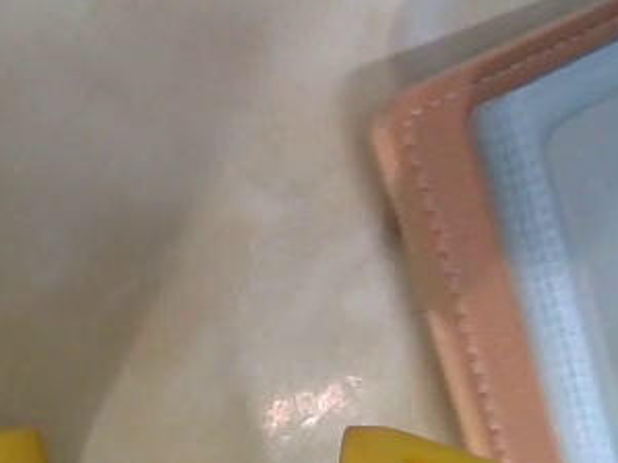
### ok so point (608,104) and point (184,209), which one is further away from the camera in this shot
Point (608,104)

